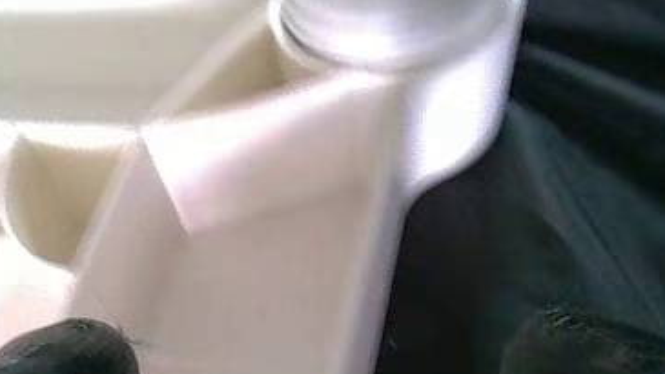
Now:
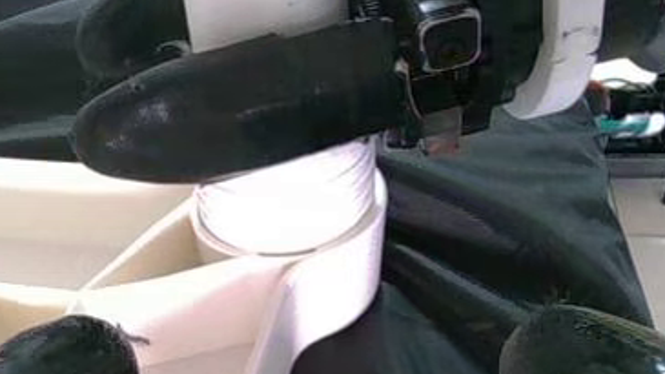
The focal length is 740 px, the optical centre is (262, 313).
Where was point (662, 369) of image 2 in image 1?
on the gripper
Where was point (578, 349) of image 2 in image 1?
on the gripper
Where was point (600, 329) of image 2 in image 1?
on the gripper
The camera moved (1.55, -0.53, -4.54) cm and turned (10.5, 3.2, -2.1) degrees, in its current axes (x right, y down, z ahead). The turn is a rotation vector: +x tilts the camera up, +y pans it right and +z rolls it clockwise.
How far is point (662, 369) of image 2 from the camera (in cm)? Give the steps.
In image 1: it moves with the camera, so can't triangulate
Depth ≈ 7.2 cm
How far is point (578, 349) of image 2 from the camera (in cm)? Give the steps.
In image 1: it moves with the camera, so can't triangulate
Depth ≈ 8.3 cm
